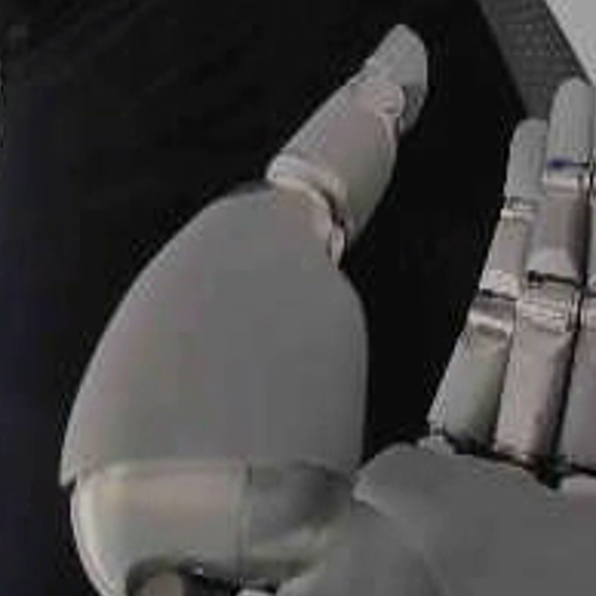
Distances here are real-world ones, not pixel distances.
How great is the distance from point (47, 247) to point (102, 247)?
0.809ft

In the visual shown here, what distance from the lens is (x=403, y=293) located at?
0.74 metres

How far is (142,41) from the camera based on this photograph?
1.28 metres

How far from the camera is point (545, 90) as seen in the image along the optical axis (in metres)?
0.26

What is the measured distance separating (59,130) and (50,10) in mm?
605

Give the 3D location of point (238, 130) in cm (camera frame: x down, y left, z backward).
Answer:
(-36.2, 17.5, -110.7)

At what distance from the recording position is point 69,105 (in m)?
1.33

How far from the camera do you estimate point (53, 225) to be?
1241 mm

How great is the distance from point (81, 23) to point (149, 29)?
39.2 centimetres

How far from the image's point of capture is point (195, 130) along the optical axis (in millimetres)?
1148

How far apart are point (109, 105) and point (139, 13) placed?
12.25 inches

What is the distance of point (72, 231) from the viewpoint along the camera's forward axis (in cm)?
121.2

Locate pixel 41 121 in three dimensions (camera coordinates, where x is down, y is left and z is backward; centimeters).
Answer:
(-46.8, 98.1, -135.6)

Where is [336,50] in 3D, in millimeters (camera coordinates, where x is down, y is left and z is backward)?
(-539, -89, -1040)

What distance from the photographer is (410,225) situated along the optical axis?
2.493 ft

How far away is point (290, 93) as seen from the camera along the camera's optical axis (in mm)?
1063
